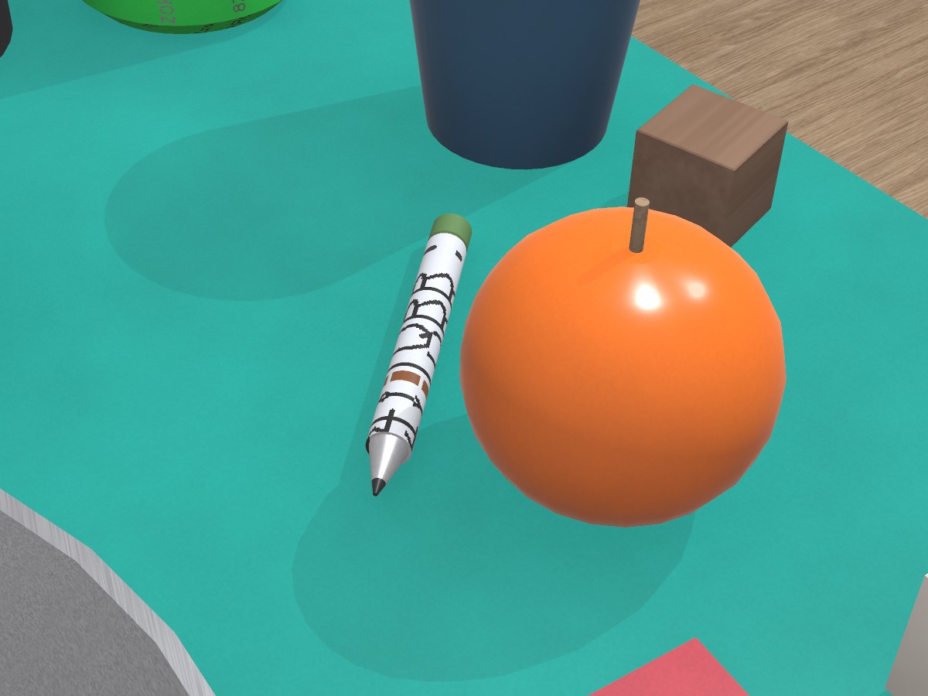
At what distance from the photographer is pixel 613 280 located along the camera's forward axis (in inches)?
10.19

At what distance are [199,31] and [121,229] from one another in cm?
9.0

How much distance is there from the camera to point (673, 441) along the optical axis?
0.840 ft

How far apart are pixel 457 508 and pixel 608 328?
0.188ft

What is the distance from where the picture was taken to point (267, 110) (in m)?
0.395

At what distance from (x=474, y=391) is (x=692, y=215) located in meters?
0.102

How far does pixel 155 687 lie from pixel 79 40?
10.06 inches

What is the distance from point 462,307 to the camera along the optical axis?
0.338 meters

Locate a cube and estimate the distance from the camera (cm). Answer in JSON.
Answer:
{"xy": [708, 162], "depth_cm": 33.9}

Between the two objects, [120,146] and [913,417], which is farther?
[120,146]

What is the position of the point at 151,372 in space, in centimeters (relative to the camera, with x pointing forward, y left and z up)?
(31.9, 6.6, -0.5)

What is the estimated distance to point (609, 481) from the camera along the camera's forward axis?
10.25 inches

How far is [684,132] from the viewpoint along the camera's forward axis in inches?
13.62

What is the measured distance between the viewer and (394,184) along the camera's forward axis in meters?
0.372

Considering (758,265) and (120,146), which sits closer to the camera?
(758,265)

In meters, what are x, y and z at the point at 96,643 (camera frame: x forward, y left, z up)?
(0.219, 0.054, -0.043)

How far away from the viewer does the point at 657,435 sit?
0.255 meters

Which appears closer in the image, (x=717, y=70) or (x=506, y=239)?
(x=506, y=239)
